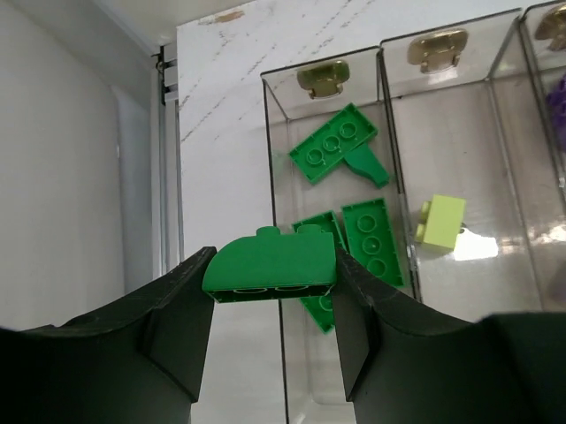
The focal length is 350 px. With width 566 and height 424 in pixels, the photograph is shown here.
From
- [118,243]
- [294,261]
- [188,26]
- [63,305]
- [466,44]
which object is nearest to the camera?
[294,261]

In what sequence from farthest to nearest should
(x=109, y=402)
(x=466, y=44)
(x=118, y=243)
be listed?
(x=118, y=243), (x=466, y=44), (x=109, y=402)

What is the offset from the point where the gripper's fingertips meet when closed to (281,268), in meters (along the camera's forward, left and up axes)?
(-0.030, -0.004, -0.001)

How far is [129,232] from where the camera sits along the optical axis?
379 millimetres

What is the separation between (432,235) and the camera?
0.212 meters

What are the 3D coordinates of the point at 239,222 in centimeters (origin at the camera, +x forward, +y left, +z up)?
(28.7, 3.8, -0.4)

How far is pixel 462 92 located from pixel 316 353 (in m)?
0.222

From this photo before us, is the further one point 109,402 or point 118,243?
point 118,243

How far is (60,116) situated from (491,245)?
0.389 metres

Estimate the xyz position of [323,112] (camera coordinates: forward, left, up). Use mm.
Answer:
(280, -30, 85)

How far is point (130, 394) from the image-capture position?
0.224 ft

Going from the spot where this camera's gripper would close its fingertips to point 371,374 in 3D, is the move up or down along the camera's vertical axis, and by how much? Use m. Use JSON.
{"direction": "down", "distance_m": 0.020}

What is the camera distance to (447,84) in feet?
0.844

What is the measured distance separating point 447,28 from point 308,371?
247 millimetres

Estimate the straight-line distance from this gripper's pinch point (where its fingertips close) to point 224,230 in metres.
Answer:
0.147

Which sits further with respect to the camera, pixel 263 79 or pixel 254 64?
pixel 254 64

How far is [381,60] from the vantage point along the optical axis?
0.218 m

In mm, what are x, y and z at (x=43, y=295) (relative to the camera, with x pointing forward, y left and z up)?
(270, 191, -62)

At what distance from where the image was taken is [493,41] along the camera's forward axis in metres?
0.218

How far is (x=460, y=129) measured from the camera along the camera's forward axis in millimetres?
253

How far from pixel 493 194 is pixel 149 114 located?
1.168ft

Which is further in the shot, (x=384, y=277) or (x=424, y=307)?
(x=384, y=277)

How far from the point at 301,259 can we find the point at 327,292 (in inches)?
0.67

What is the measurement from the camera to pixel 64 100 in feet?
1.122

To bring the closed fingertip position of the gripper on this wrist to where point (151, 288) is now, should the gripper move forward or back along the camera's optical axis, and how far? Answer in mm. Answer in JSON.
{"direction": "back", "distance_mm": 52}

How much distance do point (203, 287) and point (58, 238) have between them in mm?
238
